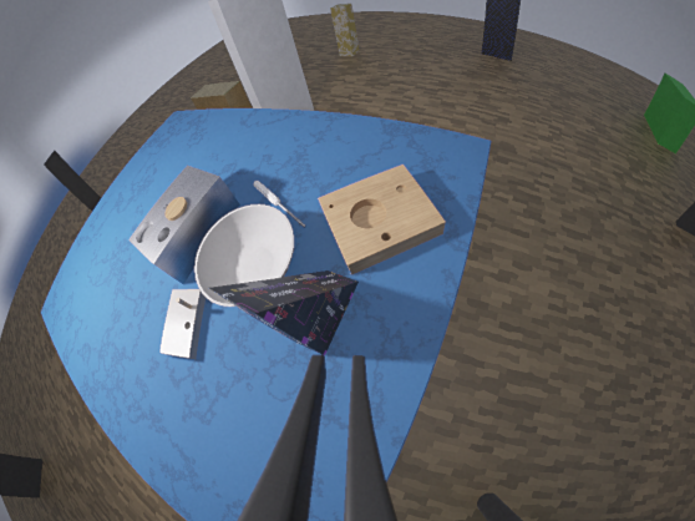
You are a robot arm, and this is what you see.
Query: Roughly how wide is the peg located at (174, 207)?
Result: 4.2 centimeters
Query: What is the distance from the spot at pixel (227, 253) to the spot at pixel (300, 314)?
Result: 23.6 centimeters
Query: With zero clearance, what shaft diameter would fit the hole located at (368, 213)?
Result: 5.0 centimeters
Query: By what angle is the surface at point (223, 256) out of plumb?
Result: 48 deg
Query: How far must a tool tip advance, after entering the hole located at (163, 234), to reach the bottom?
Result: 1.6 centimeters
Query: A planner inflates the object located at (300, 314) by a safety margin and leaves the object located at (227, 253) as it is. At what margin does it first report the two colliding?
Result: 3.0 centimeters
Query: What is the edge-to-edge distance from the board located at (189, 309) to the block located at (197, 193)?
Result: 1.5 centimeters
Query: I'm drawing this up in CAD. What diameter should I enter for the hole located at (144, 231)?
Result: 4.3 centimeters
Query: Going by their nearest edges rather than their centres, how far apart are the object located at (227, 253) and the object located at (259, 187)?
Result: 3.0 centimeters
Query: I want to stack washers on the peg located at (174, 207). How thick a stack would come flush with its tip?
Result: 0.7 centimeters
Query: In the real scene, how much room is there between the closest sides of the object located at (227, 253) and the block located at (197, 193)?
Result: 3.1 centimeters
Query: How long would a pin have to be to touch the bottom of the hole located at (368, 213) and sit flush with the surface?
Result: 1.5 centimeters
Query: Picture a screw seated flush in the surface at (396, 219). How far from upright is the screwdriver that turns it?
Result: 0 deg
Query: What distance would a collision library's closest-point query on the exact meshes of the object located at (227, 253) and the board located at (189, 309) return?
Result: 2.5 centimeters
